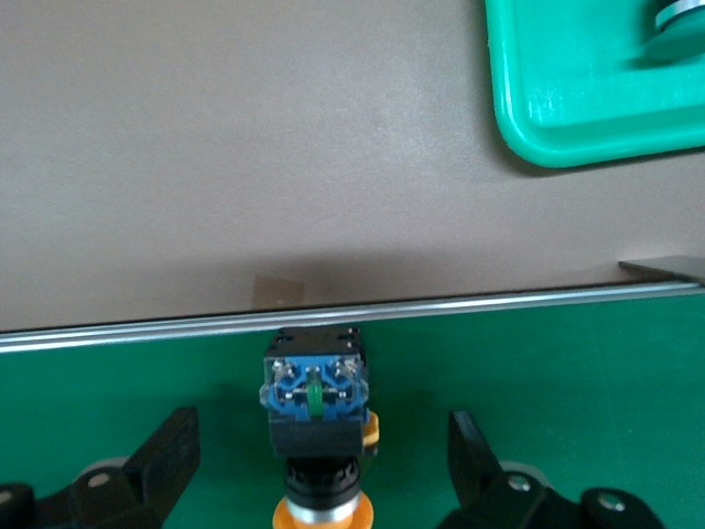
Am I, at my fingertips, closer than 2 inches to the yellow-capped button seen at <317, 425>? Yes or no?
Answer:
yes
